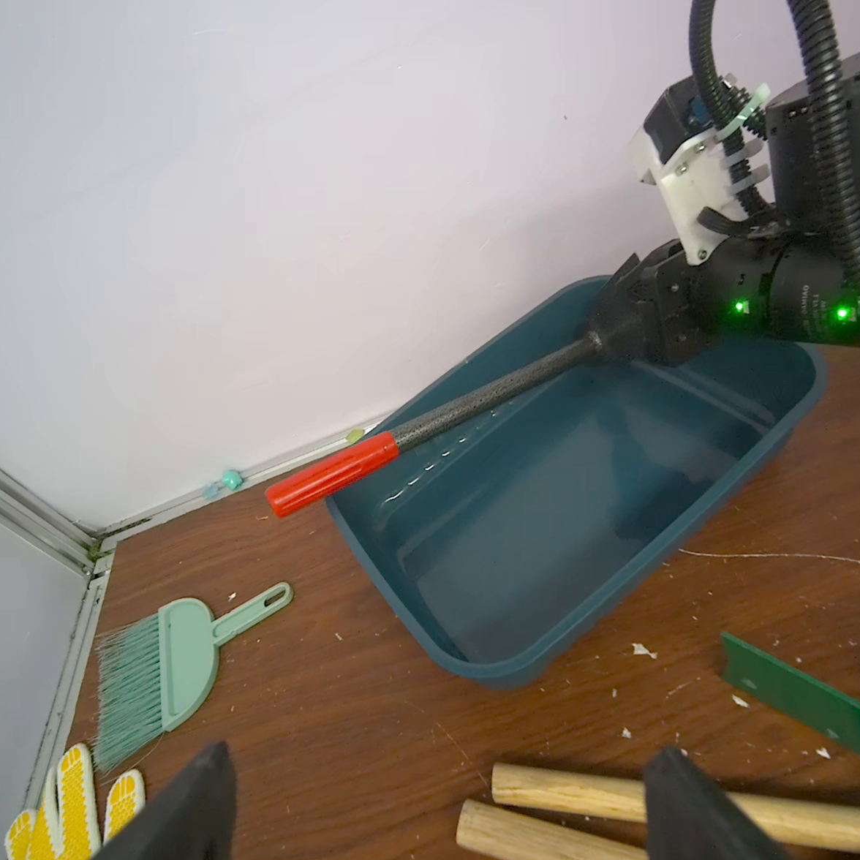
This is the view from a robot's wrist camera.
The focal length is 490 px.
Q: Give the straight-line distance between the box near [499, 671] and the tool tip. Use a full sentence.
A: The gap between the jaw tips and the box near [499, 671] is about 19.8 centimeters.
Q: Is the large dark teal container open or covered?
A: It is open at the top, with no lid on it.
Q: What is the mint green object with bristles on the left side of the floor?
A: A small hand brush
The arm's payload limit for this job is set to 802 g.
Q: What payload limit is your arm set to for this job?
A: The payload limit is set to 802 g.
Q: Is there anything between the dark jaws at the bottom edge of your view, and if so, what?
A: No, nothing is clearly gripped between the jaws at the bottom edge.
